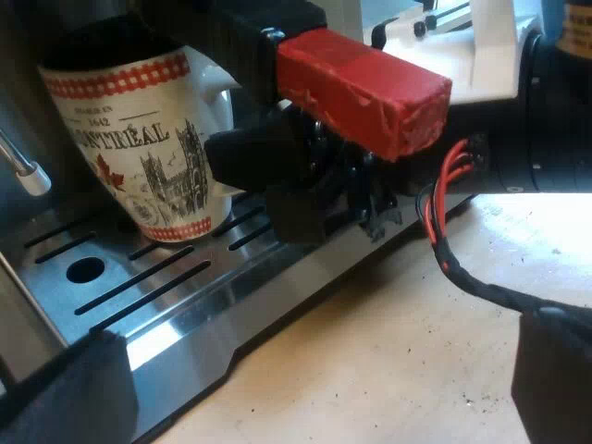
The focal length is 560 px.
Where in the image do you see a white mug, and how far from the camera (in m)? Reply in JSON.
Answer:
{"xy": [139, 139], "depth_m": 0.235}

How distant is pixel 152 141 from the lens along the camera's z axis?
0.24 meters

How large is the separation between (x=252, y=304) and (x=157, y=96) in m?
0.11

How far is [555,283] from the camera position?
13.32 inches

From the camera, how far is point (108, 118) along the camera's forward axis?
9.06 inches

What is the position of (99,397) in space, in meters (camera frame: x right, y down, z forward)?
(-0.039, 0.031, 0.108)

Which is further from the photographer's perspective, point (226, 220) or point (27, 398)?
point (226, 220)

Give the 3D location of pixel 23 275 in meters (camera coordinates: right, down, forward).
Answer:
(-0.143, 0.020, 0.290)

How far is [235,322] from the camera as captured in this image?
10.98 inches

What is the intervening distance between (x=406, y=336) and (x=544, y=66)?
0.537 feet

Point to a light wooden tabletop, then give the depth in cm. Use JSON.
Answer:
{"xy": [398, 351], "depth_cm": 30.7}

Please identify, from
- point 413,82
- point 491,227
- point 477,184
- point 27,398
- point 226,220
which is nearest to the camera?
point 27,398

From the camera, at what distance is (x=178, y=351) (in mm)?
259

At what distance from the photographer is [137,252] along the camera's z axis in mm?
297

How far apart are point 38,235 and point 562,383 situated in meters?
0.29

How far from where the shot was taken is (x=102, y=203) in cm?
33.0

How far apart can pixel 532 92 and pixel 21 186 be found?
26.5cm

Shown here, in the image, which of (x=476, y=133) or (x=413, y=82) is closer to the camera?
(x=413, y=82)

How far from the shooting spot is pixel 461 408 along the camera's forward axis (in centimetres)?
28.1
